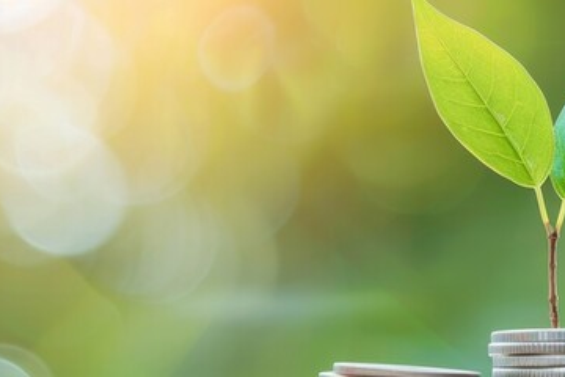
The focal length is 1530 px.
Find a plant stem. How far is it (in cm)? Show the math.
Pixel: (551, 256)
Edges: (540, 187), (556, 327)
Span in the image = sqrt((556 - 540)^2 + (327 - 187)^2) = 141 px
Actual span ≈ 2.1 cm
Depth = focal length * actual span / span in the image = 1530 * 2.1 / 141 = 22.8 cm
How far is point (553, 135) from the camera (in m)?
0.22
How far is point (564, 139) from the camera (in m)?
0.23
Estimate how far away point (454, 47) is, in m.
0.22
